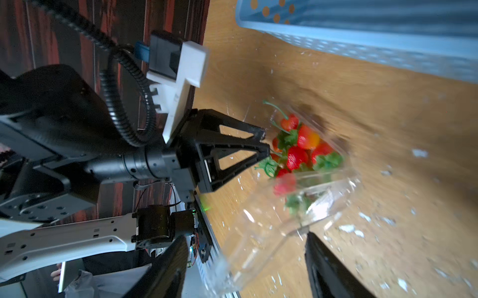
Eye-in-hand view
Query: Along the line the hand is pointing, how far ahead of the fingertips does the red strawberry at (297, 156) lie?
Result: 8.8 cm
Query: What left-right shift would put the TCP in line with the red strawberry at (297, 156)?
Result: 5.8 cm right
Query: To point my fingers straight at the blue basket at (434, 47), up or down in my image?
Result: up
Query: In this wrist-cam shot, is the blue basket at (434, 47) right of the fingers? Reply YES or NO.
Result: YES
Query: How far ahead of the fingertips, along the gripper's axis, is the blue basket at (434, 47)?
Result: 0.6 cm
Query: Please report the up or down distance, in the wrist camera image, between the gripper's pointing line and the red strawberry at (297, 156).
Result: 0.4 cm up
